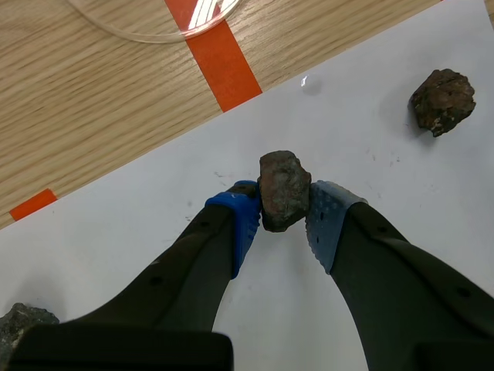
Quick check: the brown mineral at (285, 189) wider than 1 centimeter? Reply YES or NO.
YES
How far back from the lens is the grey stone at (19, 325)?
About 12.0 centimeters
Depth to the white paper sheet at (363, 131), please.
About 13.9 centimeters
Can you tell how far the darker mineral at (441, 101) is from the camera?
About 12.5 centimeters
